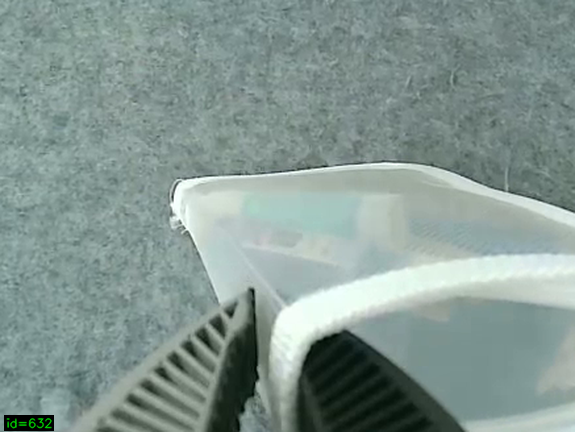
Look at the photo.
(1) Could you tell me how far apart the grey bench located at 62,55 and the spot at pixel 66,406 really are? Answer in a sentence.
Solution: Between the grey bench located at 62,55 and the spot at pixel 66,406, the distance is 17.1 cm.
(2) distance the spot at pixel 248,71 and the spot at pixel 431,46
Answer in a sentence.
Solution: The distance from the spot at pixel 248,71 to the spot at pixel 431,46 is 10.1 cm.
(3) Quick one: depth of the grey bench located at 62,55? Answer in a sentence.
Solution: The depth of the grey bench located at 62,55 is 31.1 cm.
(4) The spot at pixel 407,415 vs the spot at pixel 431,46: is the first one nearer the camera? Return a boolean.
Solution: True
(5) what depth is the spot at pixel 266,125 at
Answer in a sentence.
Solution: In this image, the depth of the spot at pixel 266,125 is roughly 30.9 cm.
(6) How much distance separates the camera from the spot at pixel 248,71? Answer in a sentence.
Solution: The spot at pixel 248,71 is at a depth of 31.6 cm.
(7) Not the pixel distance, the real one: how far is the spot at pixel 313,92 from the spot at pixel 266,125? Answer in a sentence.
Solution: The real-world distance between the spot at pixel 313,92 and the spot at pixel 266,125 is approximately 3.1 cm.
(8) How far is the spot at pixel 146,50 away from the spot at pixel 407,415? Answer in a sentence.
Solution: The actual distance between the spot at pixel 146,50 and the spot at pixel 407,415 is close to 26.5 cm.
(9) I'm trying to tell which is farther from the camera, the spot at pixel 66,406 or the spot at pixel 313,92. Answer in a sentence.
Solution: Comparing the spot at pixel 66,406 with the spot at pixel 313,92, the object at greater depth is the spot at pixel 313,92.
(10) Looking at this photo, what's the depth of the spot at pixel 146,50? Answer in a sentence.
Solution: Seen from the camera, the spot at pixel 146,50 lies at a depth of 31.5 cm.
